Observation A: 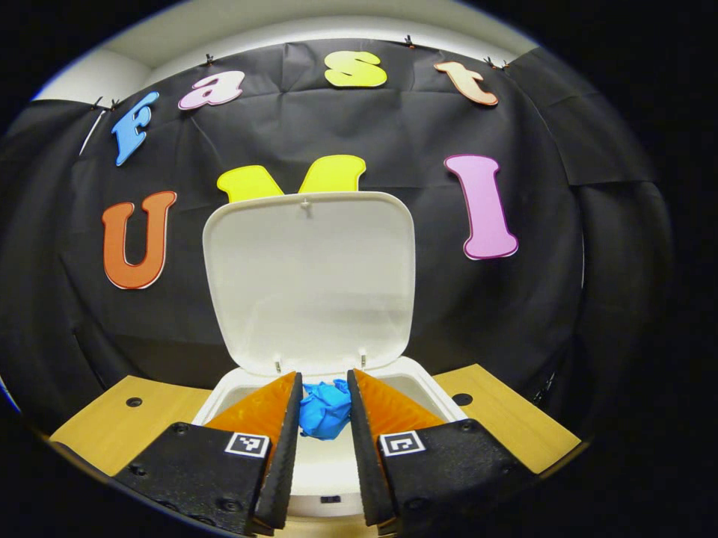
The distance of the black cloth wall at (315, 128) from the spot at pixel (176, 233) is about 44.6 cm.
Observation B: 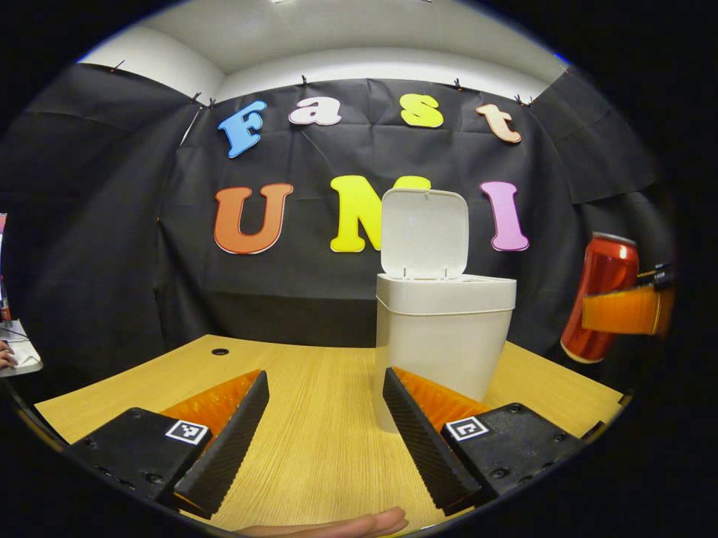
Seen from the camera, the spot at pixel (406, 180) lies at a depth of 76.4 cm.
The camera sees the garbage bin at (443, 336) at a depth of 27.0 cm.
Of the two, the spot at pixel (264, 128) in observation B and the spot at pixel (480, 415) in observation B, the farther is the spot at pixel (264, 128) in observation B.
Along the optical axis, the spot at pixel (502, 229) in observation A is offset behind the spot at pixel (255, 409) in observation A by 43.5 cm.
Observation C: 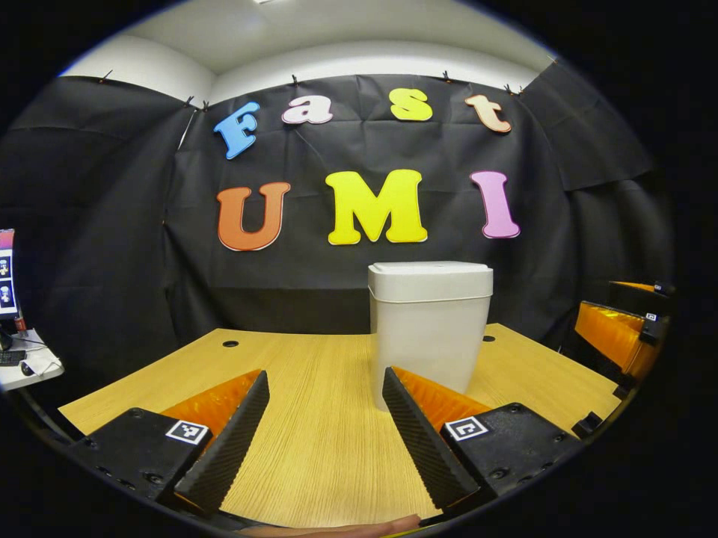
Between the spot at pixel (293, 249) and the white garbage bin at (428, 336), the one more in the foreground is the white garbage bin at (428, 336).
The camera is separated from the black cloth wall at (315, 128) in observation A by 48.4 cm.
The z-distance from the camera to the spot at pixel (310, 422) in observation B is 31.5 cm.
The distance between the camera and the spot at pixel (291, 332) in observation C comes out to 76.6 cm.
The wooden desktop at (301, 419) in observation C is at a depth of 30.1 cm.
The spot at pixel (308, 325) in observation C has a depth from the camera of 76.3 cm.
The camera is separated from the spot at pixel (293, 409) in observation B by 34.8 cm.
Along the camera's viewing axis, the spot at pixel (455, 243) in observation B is 45.0 cm out.
